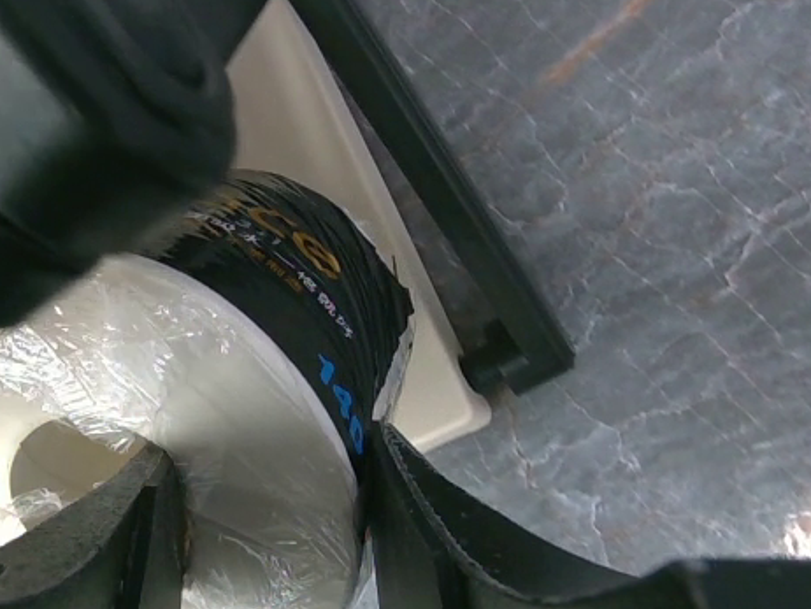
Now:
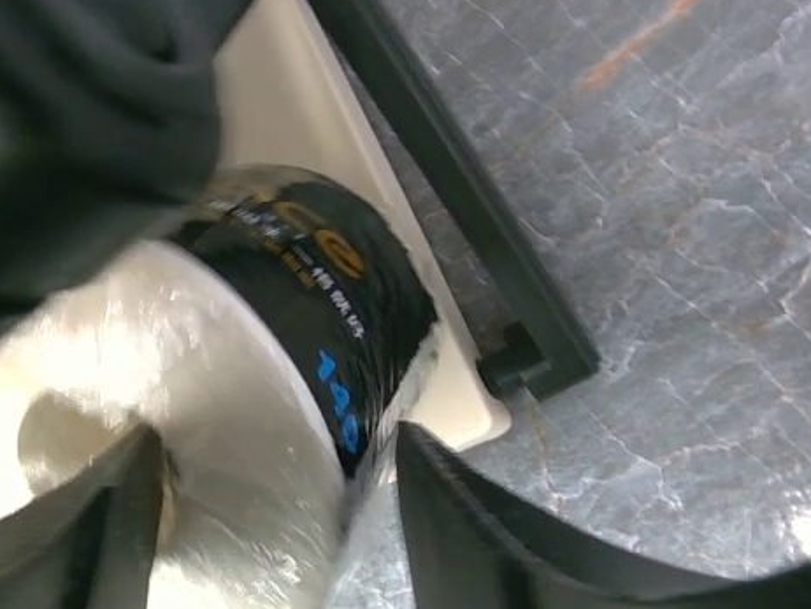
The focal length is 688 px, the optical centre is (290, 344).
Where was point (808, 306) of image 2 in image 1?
[749, 278]
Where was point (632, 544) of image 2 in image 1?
[595, 505]
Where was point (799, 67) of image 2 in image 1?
[737, 63]
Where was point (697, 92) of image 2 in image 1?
[648, 86]
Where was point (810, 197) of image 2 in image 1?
[749, 180]
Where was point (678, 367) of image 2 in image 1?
[634, 338]
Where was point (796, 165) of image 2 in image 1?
[736, 151]
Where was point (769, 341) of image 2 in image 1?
[715, 312]
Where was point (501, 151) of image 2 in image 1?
[470, 143]
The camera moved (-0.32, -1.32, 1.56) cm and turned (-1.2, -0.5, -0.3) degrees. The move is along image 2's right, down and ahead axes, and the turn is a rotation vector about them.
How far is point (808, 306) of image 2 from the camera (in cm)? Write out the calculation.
Match in image 1: (749, 278)
Lens distortion: small
Corrected for the turn = (749, 278) rotated by (1.2, 0.5, 0.3) degrees = (759, 265)
Parallax in x = 759 - 808 = -49 px
Pixels from centre = 759 - 290 = 469 px
Depth = (focal length × move right - pixels from centre × move ahead) / parallax = (688 × (-0.32) - 469 × 1.56) / (-49) = (-220.16 - 731.64) / (-49) = -951.8 / (-49) = 19.4 cm
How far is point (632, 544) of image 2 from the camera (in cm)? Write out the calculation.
Match in image 1: (595, 505)
Lens distortion: small
Corrected for the turn = (595, 505) rotated by (1.2, 0.5, 0.3) degrees = (600, 492)
Parallax in y = 492 - 544 = -52 px
Pixels from centre = 492 - 344 = 148 px
Depth = (focal length × move down - pixels from centre × move ahead) / parallax = (688 × (-1.32) - 148 × 1.56) / (-52) = (-908.16 - 230.88) / (-52) = -1139.04 / (-52) = 21.9 cm
